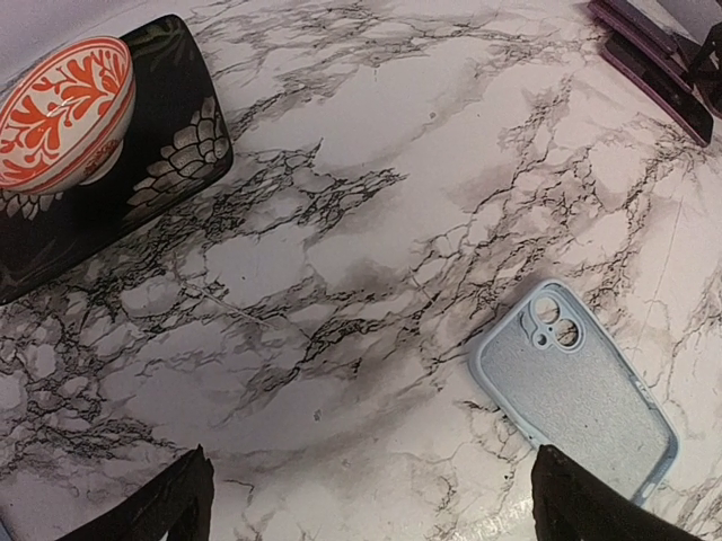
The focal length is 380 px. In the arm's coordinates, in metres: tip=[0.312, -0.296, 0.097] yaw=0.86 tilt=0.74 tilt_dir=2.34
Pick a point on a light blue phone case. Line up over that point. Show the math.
Light blue phone case: at (549, 365)
Spot straight below the gripper: (358, 440)
Gap right in the image ≈ 0.106 m
Gap up in the image ≈ 0.033 m
Image right, in the arm's axes = (cos(yaw), sin(yaw)) = (cos(0.86), sin(0.86)) = (0.652, 0.758)
Image up, in the arm's axes = (-sin(yaw), cos(yaw)) = (-0.758, 0.652)
Move = gap right × image right + gap up × image up = 0.106 × (0.652, 0.758) + 0.033 × (-0.758, 0.652) = (0.044, 0.102) m
Goal = tip + move = (0.312, -0.296) + (0.044, 0.102) = (0.356, -0.194) m
Length of the move = √(0.044² + 0.102²) = 0.111 m
Lined up to begin with (within 0.02 m)? 0.111 ≥ 0.02, so no
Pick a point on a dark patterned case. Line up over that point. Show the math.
Dark patterned case: at (176, 143)
Spot straight below the gripper: (358, 440)
Gap right in the image ≈ -0.115 m
Gap up in the image ≈ 0.170 m
Image right, in the arm's axes = (cos(yaw), sin(yaw)) = (cos(0.86), sin(0.86)) = (0.652, 0.758)
Image up, in the arm's axes = (-sin(yaw), cos(yaw)) = (-0.758, 0.652)
Move = gap right × image right + gap up × image up = -0.115 × (0.652, 0.758) + 0.170 × (-0.758, 0.652) = (-0.204, 0.024) m
Goal = tip + move = (0.312, -0.296) + (-0.204, 0.024) = (0.108, -0.272) m
Length of the move = √((-0.204)² + 0.024²) = 0.205 m
Lined up to begin with (within 0.02 m)? 0.205 ≥ 0.02, so no
